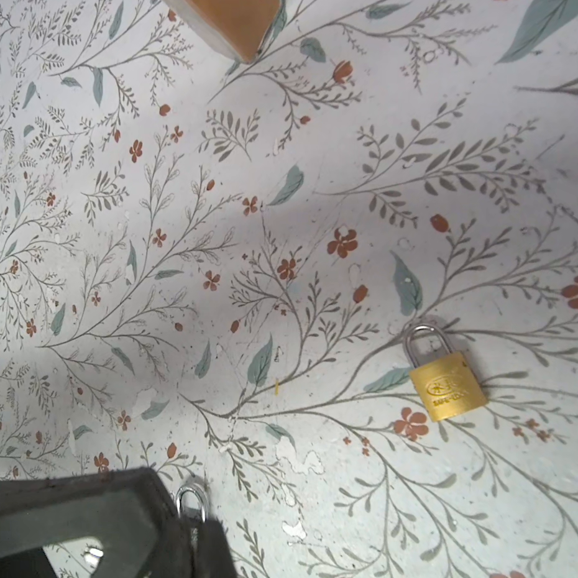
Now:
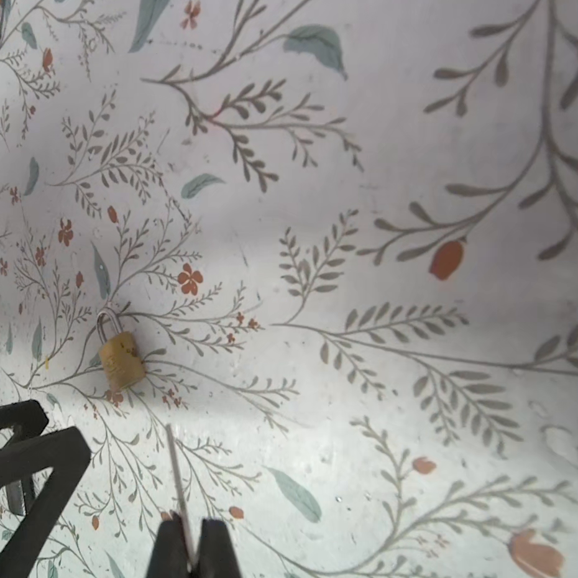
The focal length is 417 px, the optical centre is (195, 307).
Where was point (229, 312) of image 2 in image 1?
out of view
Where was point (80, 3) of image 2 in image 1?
[413, 19]
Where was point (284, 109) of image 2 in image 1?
out of view
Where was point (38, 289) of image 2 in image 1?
[276, 305]
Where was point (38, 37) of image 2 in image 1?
[330, 51]
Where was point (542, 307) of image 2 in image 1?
out of view
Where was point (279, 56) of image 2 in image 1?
out of view
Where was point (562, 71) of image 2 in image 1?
out of view
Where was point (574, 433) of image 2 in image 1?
out of view
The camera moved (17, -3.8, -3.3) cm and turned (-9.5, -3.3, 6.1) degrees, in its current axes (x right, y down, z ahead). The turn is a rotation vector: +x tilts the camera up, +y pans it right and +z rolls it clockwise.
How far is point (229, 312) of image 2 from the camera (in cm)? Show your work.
Match in image 1: out of view, so can't triangulate
Depth ≈ 17.6 cm
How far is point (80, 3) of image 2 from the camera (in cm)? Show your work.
Match in image 1: (413, 19)
Lens distortion: small, but non-square pixels can throw off triangulation
Depth ≈ 21.8 cm
